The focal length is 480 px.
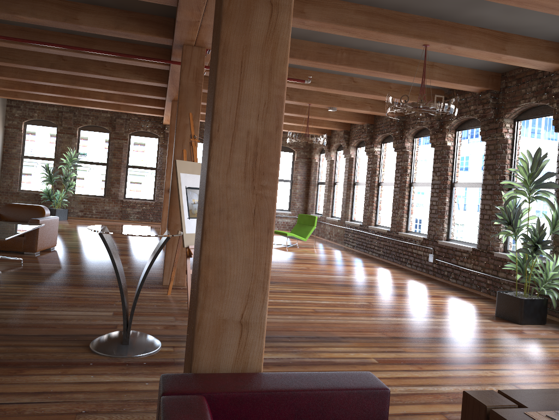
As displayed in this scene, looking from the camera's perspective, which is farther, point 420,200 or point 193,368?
point 420,200

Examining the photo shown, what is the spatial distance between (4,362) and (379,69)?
5.62 meters

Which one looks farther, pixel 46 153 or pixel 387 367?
pixel 46 153

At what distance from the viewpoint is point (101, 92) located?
1146 cm

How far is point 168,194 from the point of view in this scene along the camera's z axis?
34.3ft

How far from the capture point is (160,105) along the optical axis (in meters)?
11.8

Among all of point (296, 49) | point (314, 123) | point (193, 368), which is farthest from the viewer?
point (314, 123)

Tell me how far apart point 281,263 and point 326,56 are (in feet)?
13.0

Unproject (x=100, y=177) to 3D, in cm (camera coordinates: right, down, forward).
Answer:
(-548, -31, 1481)

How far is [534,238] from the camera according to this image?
559 centimetres

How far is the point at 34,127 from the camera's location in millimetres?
14354

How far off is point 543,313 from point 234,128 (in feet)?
17.6

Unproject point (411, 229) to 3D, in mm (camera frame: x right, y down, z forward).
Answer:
(2713, 866, 9911)

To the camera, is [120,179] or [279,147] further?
[120,179]

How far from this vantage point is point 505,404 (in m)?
1.90

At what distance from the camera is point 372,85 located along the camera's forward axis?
8.41 metres

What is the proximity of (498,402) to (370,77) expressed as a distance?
6.94 metres

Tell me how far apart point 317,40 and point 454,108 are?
2202 mm

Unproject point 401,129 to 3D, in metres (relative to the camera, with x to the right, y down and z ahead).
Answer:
(2.57, -1.23, 10.20)

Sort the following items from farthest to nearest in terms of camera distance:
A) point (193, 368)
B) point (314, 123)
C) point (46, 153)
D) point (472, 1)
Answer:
point (46, 153) → point (314, 123) → point (472, 1) → point (193, 368)

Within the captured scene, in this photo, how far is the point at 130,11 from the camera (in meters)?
6.01

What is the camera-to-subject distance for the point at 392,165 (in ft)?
36.1

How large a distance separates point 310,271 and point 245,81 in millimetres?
6653
